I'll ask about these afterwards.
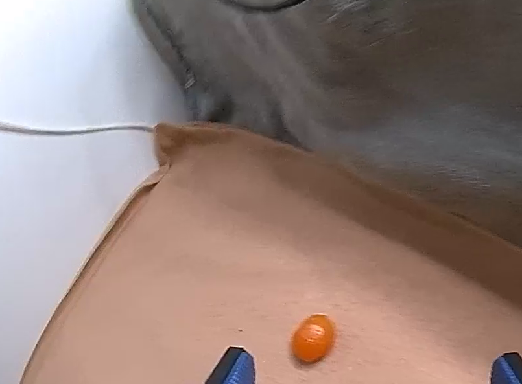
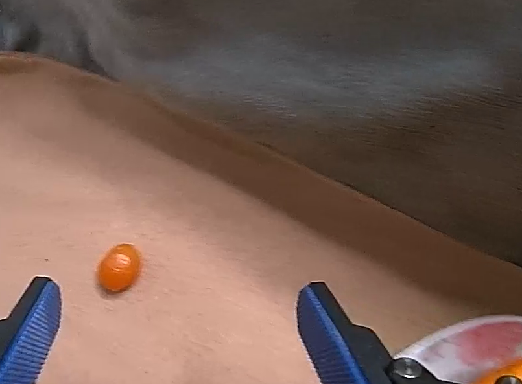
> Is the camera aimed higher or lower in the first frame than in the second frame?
Higher
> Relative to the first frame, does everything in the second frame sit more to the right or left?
Left
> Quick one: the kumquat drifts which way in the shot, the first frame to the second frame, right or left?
Left
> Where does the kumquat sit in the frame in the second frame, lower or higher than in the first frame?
Higher
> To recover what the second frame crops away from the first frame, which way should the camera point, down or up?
Up
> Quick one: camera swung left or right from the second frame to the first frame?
Left
